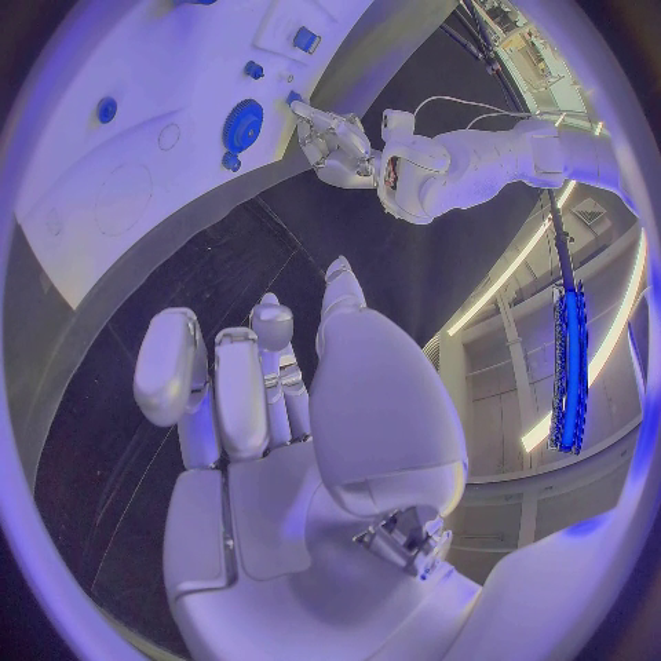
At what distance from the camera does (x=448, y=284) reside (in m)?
0.991

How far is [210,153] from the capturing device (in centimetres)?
16.5

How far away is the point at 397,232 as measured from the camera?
88.6 cm

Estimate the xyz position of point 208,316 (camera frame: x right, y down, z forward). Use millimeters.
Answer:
(-486, -47, 694)

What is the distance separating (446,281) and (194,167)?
1.231 meters

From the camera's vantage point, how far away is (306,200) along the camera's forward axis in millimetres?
830

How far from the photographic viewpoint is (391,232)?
0.889m

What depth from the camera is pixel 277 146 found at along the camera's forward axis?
0.919 ft

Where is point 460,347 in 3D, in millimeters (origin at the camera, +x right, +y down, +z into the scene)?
(1942, 203, 2226)

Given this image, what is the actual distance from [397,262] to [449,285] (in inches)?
15.14

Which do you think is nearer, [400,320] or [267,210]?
[267,210]

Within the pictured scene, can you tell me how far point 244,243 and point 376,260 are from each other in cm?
68.3

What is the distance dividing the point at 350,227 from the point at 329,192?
0.179m

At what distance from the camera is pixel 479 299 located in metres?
1.778

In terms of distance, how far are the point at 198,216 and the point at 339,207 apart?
74.9 centimetres

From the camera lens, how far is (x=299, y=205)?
843 mm

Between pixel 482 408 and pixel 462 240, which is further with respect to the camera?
pixel 482 408

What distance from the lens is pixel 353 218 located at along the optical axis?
0.866m

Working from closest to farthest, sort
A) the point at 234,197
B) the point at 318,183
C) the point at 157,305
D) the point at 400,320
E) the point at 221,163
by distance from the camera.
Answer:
1. the point at 221,163
2. the point at 234,197
3. the point at 157,305
4. the point at 318,183
5. the point at 400,320

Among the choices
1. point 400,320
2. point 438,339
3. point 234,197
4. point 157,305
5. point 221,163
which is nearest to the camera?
point 221,163

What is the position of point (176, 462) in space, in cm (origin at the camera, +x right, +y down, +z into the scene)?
(-56.3, 40.5, 50.9)

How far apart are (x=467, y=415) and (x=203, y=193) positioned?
9.627ft
